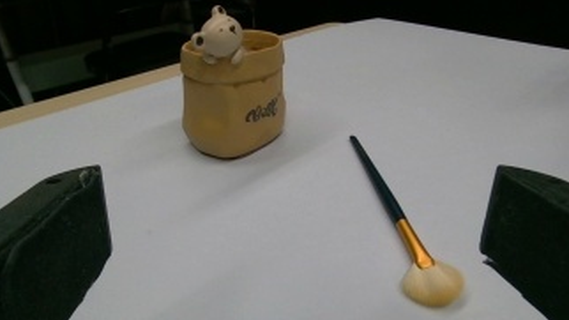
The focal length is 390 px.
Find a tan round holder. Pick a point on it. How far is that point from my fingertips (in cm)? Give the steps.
Where the fingertips would meet: at (302, 185), depth ≈ 11.2 cm
Tan round holder: at (234, 94), depth ≈ 26.7 cm
Forward = object depth - fingertip depth = 26.7 - 11.2 = 15.5 cm
Right of the fingertips ≈ -3.4 cm
Down from the fingertips ≈ -6.1 cm
Straight-line distance = √(forward² + right² + down²) = √(15.5² + (-3.4)² + (-6.1)²) = 17.0 cm
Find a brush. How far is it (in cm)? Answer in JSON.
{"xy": [433, 280], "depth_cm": 18.4}
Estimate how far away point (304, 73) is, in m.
0.45
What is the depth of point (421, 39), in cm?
54.4
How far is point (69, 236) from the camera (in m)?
0.07
